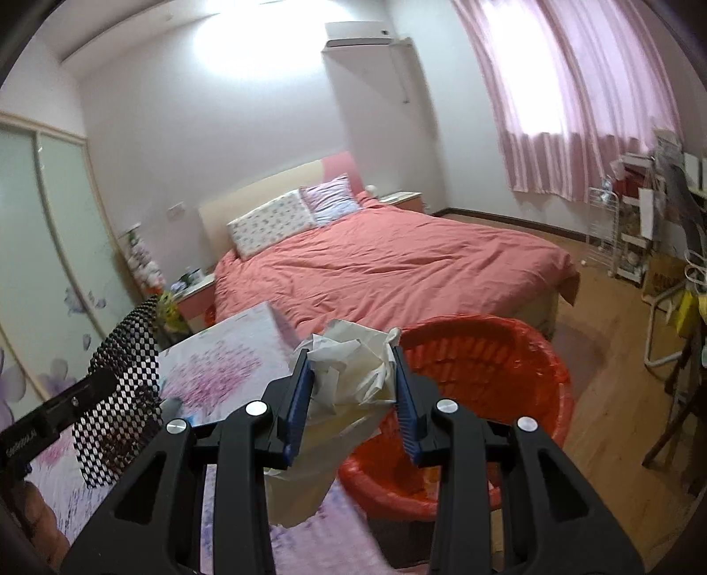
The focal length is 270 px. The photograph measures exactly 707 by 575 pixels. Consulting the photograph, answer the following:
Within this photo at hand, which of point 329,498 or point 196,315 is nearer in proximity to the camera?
point 329,498

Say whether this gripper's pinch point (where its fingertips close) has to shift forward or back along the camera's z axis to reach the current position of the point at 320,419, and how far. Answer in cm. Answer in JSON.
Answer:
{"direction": "back", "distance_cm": 2.8}

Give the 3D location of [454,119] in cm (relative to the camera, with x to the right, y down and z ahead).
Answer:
(105.6, -178.1, 231.7)

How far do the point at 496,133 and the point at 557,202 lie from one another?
0.846 meters

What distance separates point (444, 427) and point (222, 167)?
98.70 inches

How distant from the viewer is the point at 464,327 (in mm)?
358

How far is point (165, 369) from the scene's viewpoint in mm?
446

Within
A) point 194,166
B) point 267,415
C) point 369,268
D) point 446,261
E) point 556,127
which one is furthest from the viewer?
point 194,166

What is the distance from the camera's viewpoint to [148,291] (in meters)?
1.876

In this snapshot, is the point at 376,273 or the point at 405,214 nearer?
the point at 376,273

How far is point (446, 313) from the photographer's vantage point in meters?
0.754

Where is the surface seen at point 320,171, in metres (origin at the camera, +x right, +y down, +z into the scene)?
(-0.294, -1.054, 2.284)

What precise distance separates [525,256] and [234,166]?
2248 mm

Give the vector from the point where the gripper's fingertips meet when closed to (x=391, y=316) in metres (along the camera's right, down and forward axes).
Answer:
(0.115, 0.047, 0.690)

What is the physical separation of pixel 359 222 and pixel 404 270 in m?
0.955

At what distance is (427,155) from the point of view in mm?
2760

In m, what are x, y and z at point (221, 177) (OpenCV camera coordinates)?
(-1.145, -0.966, 2.025)

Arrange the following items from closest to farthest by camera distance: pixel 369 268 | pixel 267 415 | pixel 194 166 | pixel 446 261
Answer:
1. pixel 267 415
2. pixel 446 261
3. pixel 369 268
4. pixel 194 166

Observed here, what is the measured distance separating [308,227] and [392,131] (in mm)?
1436

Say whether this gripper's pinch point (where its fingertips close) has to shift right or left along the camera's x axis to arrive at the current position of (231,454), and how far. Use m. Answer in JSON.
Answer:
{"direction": "left", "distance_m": 0.032}

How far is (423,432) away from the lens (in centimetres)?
6.9

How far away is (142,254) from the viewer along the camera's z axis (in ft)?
5.734

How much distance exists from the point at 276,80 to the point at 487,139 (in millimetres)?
2073

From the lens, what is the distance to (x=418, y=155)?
2713 mm

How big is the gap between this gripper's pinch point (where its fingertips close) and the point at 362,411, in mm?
30

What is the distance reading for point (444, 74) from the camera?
2049 millimetres

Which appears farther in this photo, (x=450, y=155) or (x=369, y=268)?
(x=450, y=155)
